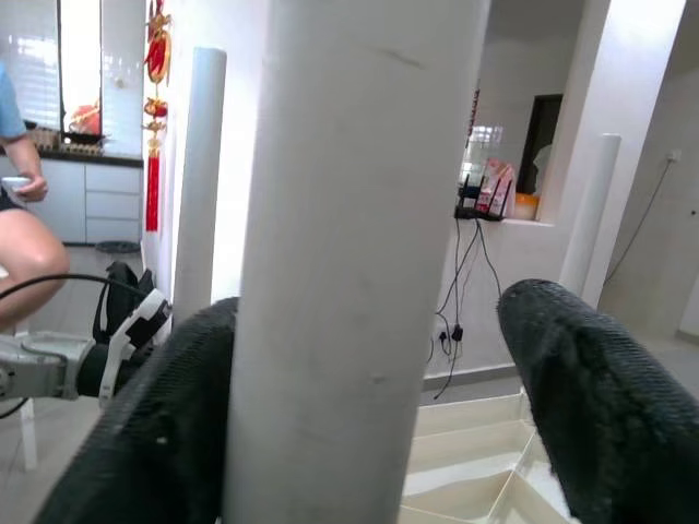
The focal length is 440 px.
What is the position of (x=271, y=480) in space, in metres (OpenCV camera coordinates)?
(-0.011, 0.032, 0.063)

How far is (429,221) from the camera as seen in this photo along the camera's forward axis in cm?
6.1

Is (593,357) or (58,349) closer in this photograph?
(593,357)

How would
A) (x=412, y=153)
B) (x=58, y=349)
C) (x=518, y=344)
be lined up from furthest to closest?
1. (x=58, y=349)
2. (x=518, y=344)
3. (x=412, y=153)

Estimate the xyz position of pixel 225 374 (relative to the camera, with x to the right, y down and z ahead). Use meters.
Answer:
(-0.019, 0.018, 0.068)

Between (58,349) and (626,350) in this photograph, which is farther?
(58,349)

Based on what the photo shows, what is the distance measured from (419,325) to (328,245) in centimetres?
1.9

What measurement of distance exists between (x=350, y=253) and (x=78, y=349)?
0.438 metres

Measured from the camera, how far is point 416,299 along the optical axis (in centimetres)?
6.2

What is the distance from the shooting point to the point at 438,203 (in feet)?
0.200

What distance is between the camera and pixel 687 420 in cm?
5.5

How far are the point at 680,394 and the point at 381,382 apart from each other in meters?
0.039

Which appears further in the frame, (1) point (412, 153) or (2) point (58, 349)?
(2) point (58, 349)

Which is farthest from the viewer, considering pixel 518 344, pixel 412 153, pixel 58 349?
pixel 58 349

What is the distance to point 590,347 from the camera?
0.219 ft

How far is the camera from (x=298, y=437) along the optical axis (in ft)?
0.202

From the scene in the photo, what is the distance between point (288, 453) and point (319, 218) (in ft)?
0.110

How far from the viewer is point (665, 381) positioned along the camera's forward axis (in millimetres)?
59

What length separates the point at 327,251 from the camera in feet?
0.189

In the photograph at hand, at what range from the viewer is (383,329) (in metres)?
0.061

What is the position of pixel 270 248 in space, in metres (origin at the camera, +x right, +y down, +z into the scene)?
(-0.011, -0.001, 0.059)
